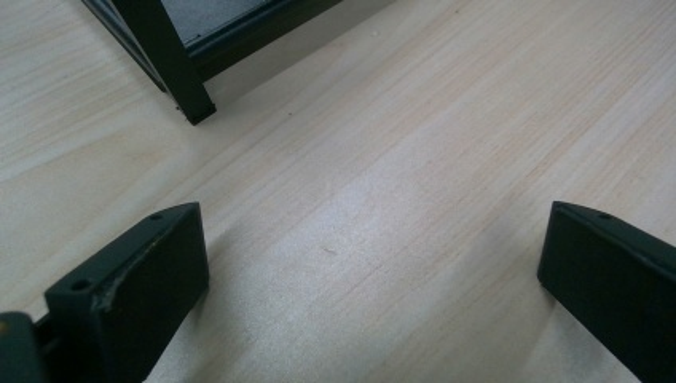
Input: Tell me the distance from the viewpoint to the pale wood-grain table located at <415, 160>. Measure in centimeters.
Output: I'd say 13.5 centimeters.
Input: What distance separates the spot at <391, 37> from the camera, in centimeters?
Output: Close to 16.6 centimeters.
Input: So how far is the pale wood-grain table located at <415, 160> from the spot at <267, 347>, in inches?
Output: Close to 3.3 inches.
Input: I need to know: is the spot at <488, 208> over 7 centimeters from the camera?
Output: yep
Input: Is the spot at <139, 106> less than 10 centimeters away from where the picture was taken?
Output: nope
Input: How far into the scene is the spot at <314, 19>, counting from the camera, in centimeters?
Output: The spot at <314, 19> sits about 17.2 centimeters away.
